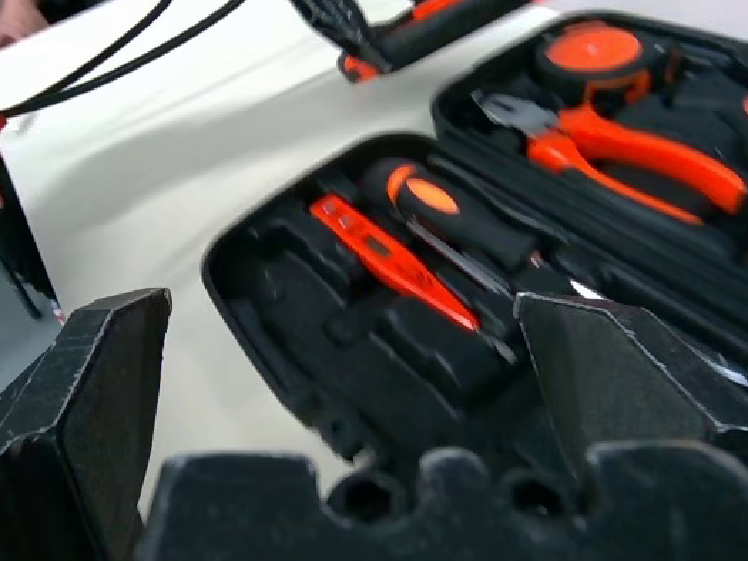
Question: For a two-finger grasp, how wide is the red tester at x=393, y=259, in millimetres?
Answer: 18

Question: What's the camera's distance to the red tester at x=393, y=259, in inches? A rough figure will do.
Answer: 10

